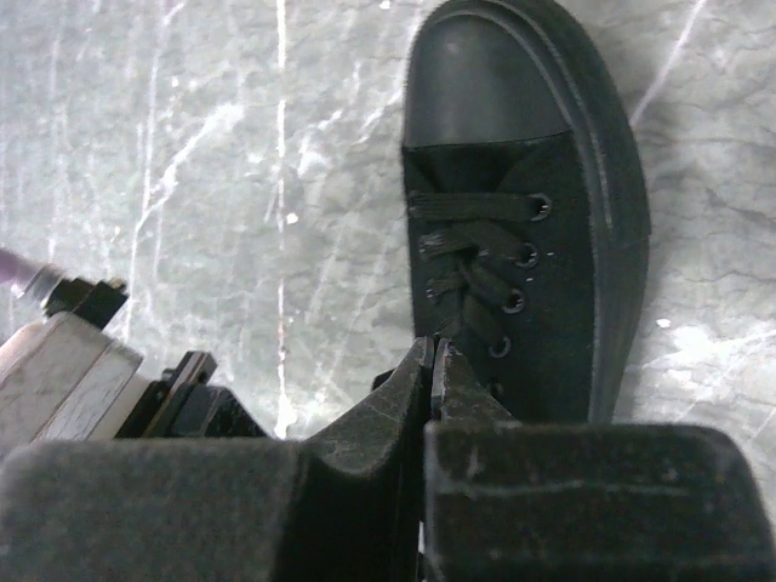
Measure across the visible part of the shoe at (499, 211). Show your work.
Physical size ≈ 8.3 cm
Edges: (408, 211), (648, 211)
Size in the image = 648 − 408 = 240 px
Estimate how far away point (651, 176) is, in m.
0.186
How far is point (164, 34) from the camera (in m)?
0.323
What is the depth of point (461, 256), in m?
0.178
